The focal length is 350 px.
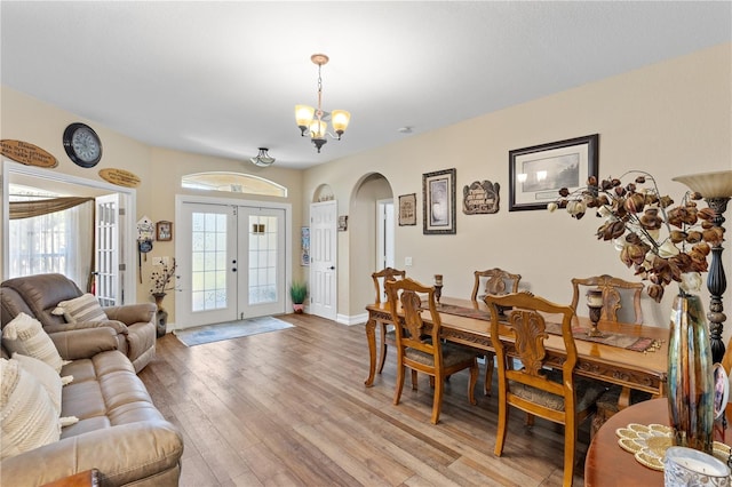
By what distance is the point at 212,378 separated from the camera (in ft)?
11.5

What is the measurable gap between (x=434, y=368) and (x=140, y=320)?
3.23m

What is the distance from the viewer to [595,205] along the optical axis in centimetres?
101

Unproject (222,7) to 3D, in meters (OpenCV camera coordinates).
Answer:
(-0.84, -1.38, 2.07)

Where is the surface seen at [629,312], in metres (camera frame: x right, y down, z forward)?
(2.16, 0.57, 2.91)

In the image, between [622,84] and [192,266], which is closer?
[622,84]

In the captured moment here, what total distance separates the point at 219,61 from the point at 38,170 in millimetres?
2283

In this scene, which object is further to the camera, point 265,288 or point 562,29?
point 265,288

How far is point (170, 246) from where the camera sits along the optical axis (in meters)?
5.30

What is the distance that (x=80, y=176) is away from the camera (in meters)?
3.92

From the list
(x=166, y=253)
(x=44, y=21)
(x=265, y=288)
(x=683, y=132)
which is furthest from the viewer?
(x=265, y=288)

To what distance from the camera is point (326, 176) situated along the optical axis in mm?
6168

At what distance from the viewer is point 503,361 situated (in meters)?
2.22

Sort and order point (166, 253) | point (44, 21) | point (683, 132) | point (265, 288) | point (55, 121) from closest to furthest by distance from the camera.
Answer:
1. point (44, 21)
2. point (683, 132)
3. point (55, 121)
4. point (166, 253)
5. point (265, 288)

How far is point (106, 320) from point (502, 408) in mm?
3543

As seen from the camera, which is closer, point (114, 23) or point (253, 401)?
point (114, 23)

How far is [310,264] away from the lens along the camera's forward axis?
21.4 feet

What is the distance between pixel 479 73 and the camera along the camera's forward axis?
292 cm

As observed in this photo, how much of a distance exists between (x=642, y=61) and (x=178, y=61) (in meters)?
3.52

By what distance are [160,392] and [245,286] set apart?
2950mm

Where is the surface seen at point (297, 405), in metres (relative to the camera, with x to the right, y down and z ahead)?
(-0.57, 1.35, 2.96)

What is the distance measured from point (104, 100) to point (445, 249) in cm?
389

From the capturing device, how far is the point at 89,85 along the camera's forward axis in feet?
10.2
